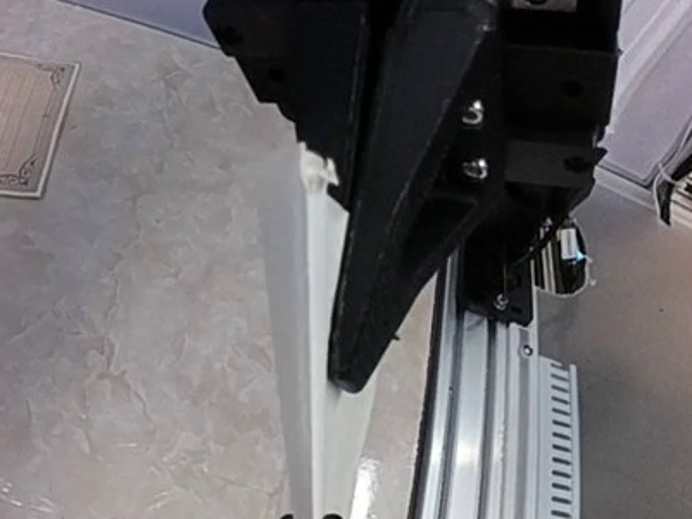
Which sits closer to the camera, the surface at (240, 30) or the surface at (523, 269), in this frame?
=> the surface at (240, 30)
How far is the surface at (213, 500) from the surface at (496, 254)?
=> ~317 millimeters
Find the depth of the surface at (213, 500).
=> ~337 millimeters
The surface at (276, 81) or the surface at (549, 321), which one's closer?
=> the surface at (276, 81)
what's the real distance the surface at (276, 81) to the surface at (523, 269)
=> ~422 millimeters
